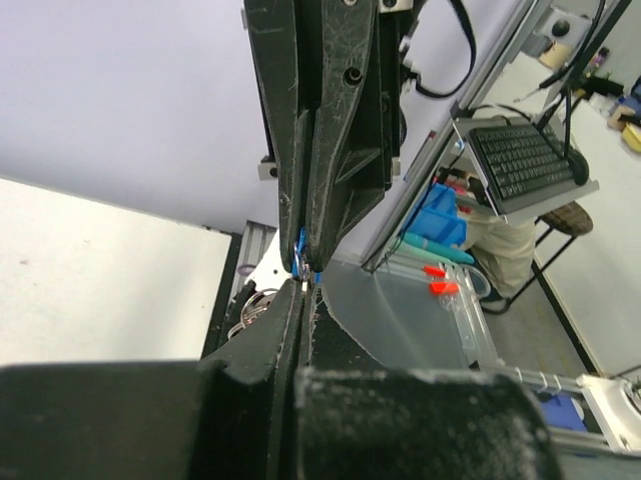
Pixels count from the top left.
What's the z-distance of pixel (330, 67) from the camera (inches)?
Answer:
6.2 in.
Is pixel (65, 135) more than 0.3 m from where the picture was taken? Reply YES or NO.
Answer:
YES.
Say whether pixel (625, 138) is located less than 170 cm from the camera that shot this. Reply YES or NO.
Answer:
NO.
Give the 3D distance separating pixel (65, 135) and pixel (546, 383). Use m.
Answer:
1.084 m.
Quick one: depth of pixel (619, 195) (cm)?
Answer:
223.3 cm.
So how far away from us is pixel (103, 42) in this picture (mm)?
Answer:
635 mm.
